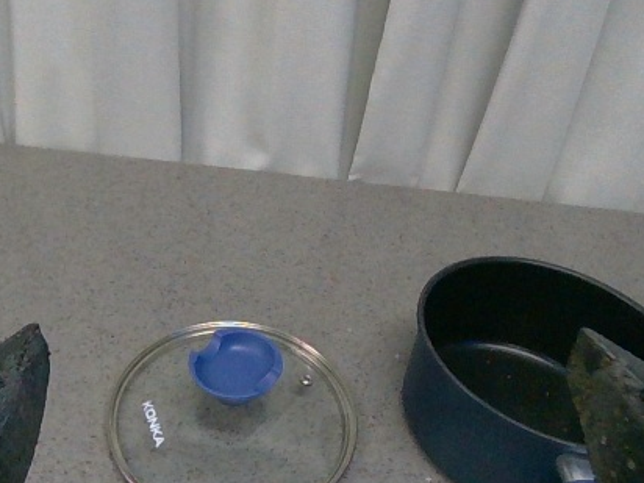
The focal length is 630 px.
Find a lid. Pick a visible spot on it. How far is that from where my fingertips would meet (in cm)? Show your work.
Where the fingertips would meet: at (309, 346), depth ≈ 10.2 cm
Lid: at (221, 458), depth ≈ 40.0 cm
Ahead = object depth - fingertip depth = 40.0 - 10.2 = 29.8 cm
Right of the fingertips ≈ -2.6 cm
Down from the fingertips ≈ 12.6 cm
Straight-line distance = √(ahead² + right² + down²) = √(29.8² + (-2.6)² + 12.6²) = 32.5 cm
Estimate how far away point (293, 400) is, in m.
0.445
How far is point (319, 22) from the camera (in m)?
0.624
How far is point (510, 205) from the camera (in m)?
0.707
